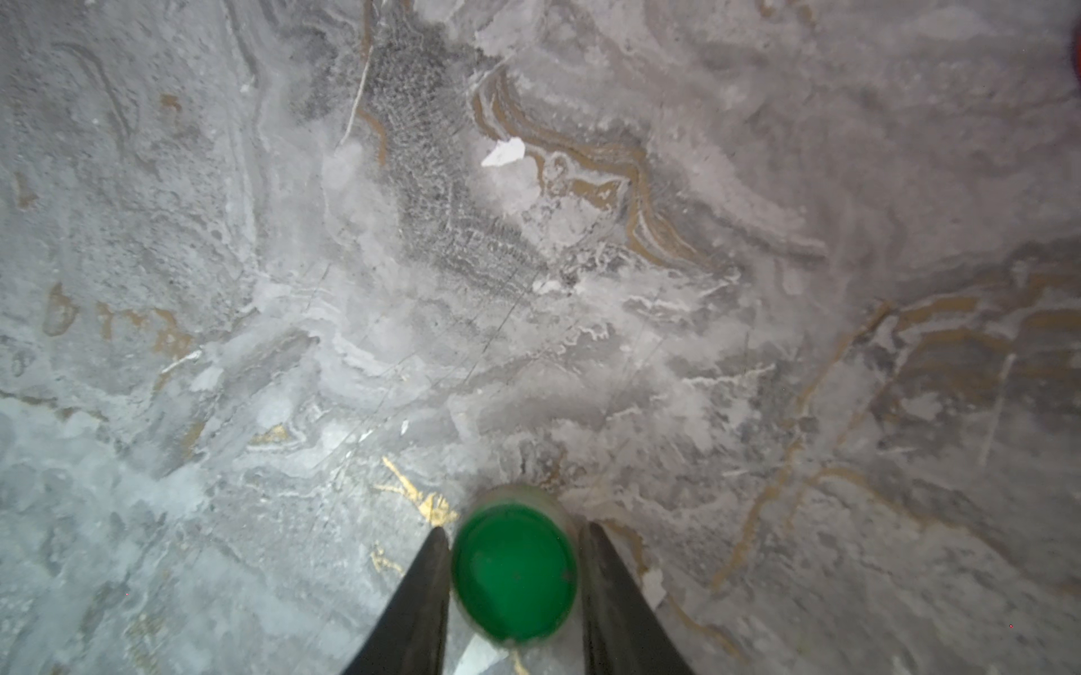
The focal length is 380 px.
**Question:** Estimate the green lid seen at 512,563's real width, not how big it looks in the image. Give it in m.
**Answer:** I'd put it at 0.028 metres.

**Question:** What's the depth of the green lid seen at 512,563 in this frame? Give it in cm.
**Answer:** 8.4 centimetres.

